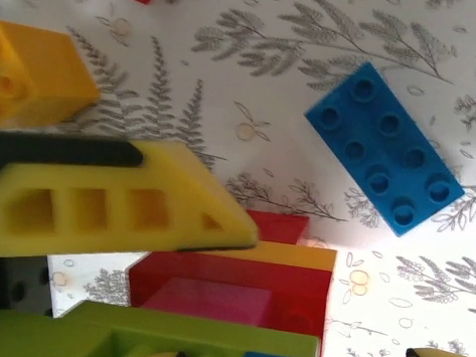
the blue brick @ (360, 119) longest dimension	62 millimetres
the blue brick @ (360, 119) camera distance	150 millimetres
the blue brick @ (360, 119) width across	30 millimetres
